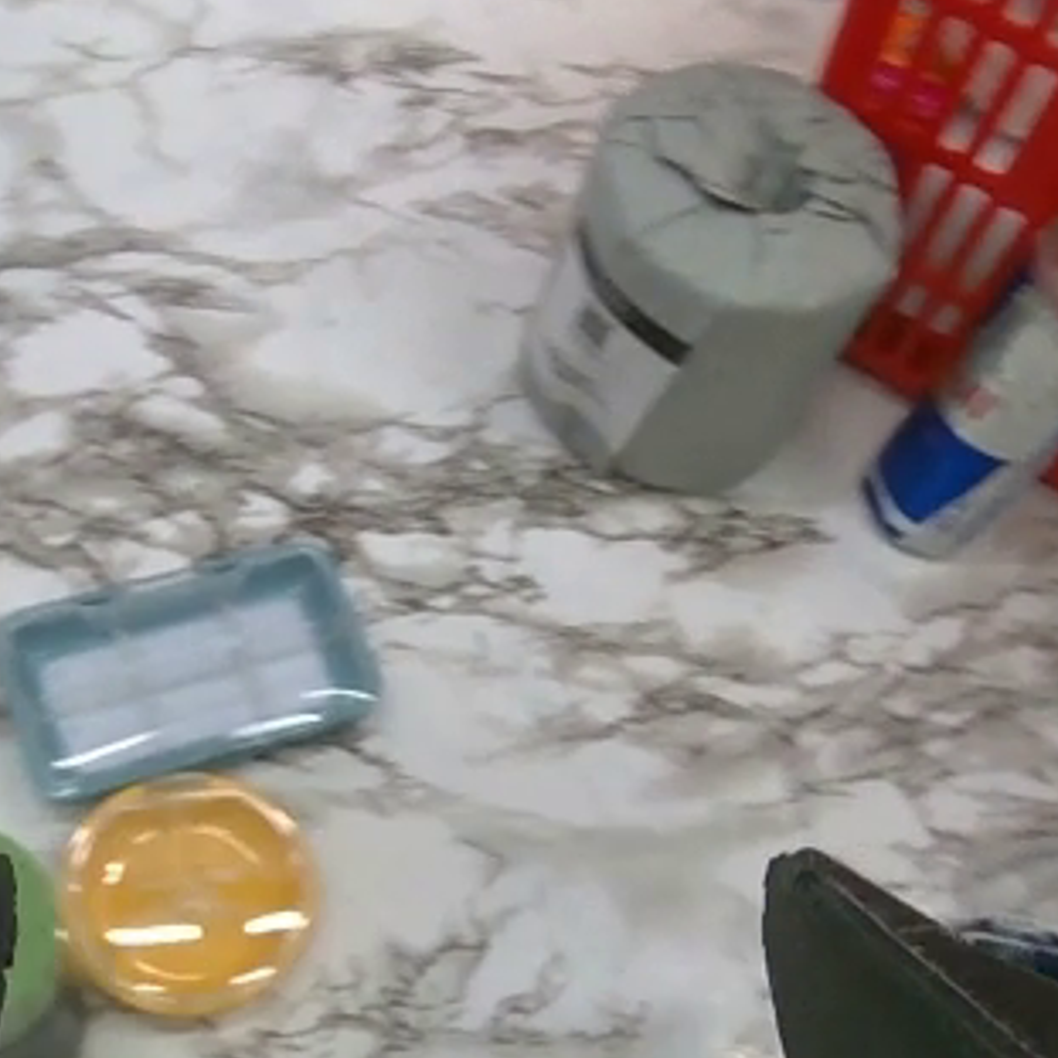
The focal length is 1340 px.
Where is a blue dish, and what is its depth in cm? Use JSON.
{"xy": [219, 661], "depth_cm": 44.3}
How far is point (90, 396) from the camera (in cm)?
48.9
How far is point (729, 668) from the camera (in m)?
0.48
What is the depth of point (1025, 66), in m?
0.41
